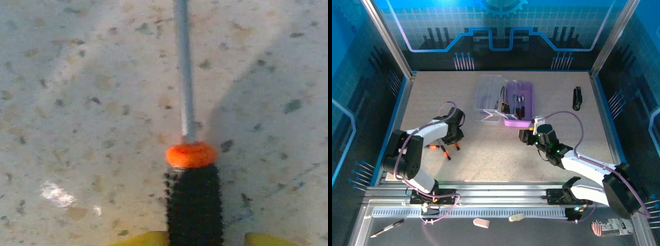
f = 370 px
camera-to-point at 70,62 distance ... 0.090 m.
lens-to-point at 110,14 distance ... 0.087 m.
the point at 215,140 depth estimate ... 0.090 m.
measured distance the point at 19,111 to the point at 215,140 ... 0.049 m.
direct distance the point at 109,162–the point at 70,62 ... 0.027 m.
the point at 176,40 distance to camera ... 0.086 m.
